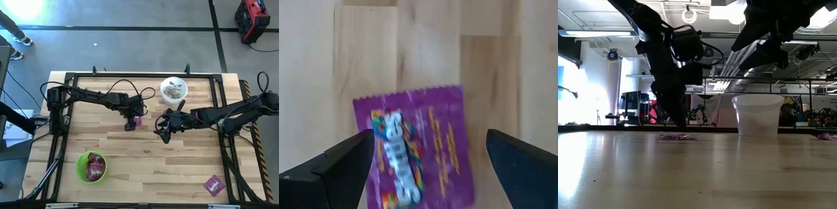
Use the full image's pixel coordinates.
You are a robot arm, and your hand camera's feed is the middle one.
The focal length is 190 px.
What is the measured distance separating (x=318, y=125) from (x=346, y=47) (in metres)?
0.056

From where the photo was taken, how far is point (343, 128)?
126 millimetres

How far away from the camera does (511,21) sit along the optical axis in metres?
0.134

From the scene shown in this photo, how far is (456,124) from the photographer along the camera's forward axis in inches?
5.04

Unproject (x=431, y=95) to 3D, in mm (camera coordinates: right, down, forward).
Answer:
(9, -6, 128)

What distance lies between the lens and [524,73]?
0.437 feet

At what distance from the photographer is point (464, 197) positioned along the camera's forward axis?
0.416 feet

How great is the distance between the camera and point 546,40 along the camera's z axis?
13.5cm

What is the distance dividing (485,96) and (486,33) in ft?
0.143

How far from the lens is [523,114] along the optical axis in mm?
132

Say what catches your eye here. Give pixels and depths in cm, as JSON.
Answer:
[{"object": "purple packet", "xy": [417, 144], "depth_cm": 12.1}]

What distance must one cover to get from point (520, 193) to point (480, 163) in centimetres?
5.2

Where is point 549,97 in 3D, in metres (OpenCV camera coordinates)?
(0.092, -0.005, 0.134)

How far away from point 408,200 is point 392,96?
0.068 metres

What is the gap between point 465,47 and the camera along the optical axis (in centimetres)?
13.2
